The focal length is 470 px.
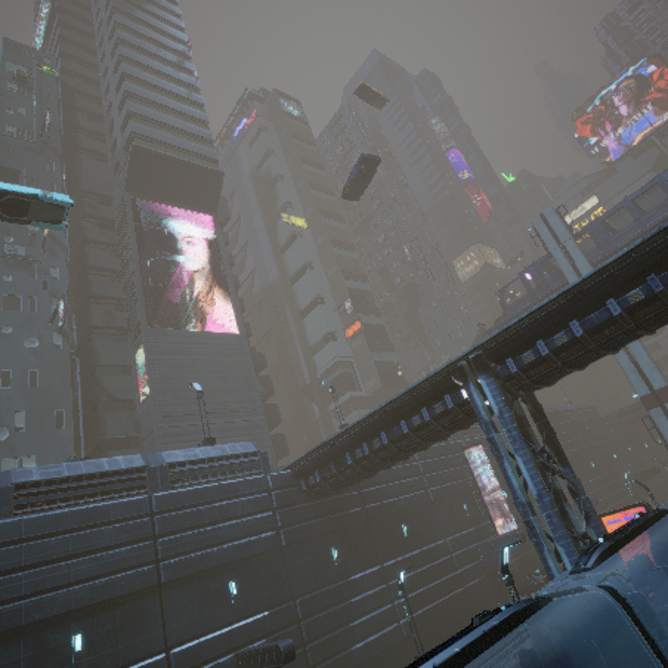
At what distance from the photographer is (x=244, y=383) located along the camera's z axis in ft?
137

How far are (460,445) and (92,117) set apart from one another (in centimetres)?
5058

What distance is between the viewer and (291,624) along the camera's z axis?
22827 mm

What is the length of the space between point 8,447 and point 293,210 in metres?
53.0

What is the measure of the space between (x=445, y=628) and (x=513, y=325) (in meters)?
20.4

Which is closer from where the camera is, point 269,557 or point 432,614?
point 269,557

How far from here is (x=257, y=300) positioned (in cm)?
7918

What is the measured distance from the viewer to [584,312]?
50.3ft

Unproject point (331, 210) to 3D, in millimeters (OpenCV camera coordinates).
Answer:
(-202, -20256, 76386)

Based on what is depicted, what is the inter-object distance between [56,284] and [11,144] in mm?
14632

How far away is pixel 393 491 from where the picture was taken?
30.4 m

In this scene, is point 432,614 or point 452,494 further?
point 452,494

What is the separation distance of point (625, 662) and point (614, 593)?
1.10 metres

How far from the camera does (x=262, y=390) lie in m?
46.2

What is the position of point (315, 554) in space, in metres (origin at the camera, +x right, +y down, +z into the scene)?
(-0.88, 11.40, 25.28)

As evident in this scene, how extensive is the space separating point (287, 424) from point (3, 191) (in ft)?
179

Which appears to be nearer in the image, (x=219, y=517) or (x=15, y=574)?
(x=15, y=574)

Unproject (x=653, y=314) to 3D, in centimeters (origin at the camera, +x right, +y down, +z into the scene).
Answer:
(995, -63, 1413)

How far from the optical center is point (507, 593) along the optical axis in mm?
32160

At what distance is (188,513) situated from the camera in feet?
73.3

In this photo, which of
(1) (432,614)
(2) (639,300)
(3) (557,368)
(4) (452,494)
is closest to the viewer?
(2) (639,300)

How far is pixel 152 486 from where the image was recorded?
2246 centimetres

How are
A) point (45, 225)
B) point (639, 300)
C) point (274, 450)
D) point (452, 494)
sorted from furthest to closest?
1. point (274, 450)
2. point (452, 494)
3. point (45, 225)
4. point (639, 300)
